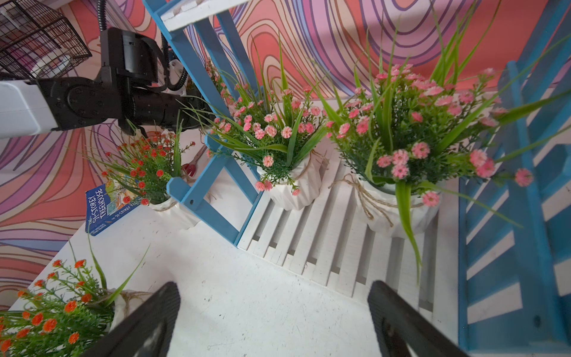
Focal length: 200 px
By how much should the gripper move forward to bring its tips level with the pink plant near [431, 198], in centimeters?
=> 6 cm
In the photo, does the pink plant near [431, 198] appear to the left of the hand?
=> no
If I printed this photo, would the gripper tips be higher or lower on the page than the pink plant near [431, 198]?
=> lower
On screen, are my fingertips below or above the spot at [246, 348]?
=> above
